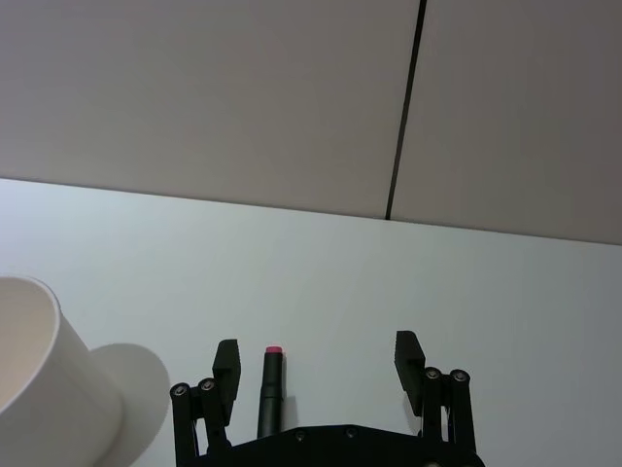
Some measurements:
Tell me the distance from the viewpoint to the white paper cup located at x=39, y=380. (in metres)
It's roughly 0.171 m from the lens.
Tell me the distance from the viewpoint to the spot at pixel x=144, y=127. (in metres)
It's roughly 0.349 m from the lens.
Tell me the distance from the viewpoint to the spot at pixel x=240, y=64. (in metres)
It's roughly 0.282 m from the lens.
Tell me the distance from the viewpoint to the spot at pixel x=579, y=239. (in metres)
It's roughly 0.356 m from the lens.
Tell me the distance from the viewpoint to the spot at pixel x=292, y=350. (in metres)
It's roughly 0.299 m from the lens.
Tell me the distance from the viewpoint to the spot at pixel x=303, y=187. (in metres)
It's roughly 0.372 m from the lens.
